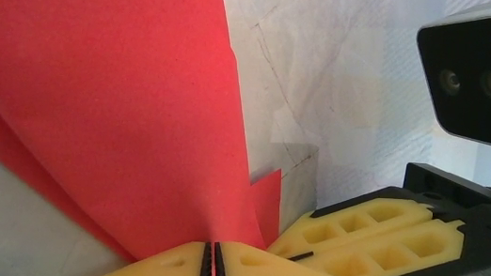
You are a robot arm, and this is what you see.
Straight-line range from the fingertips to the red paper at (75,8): 6.6 cm.
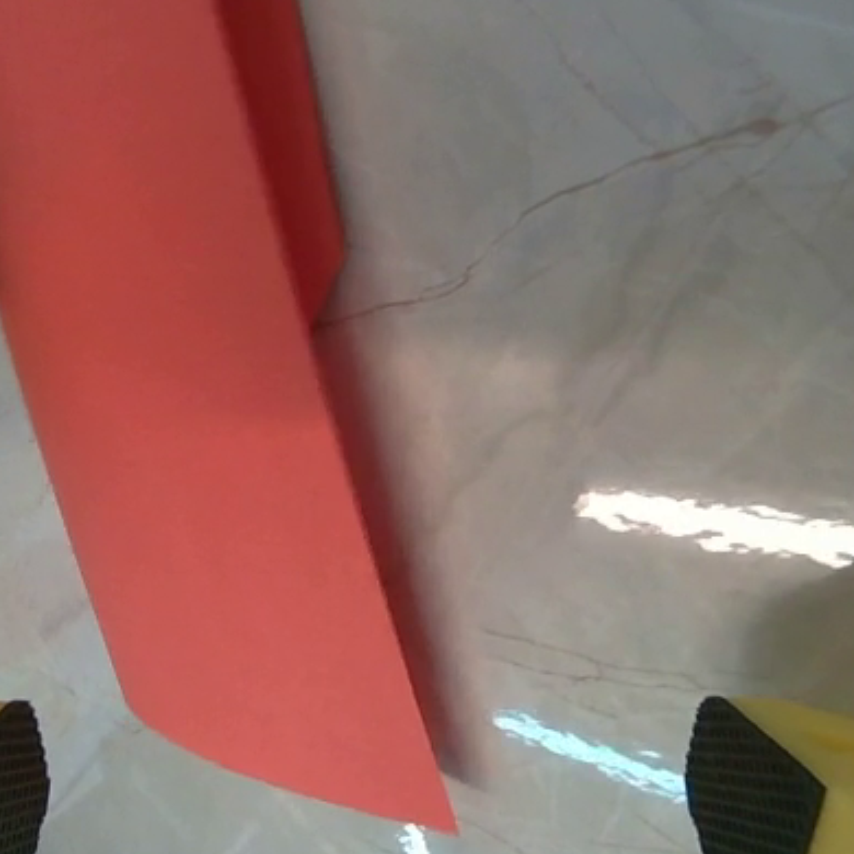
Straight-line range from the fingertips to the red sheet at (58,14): 10.3 cm.
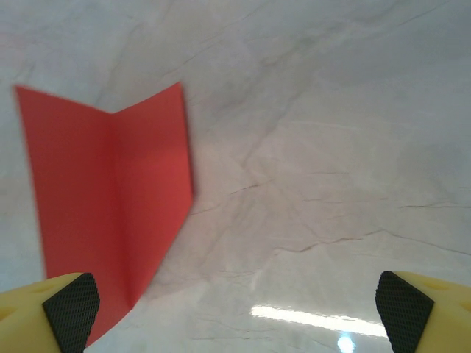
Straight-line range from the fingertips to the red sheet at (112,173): 21.4 cm.
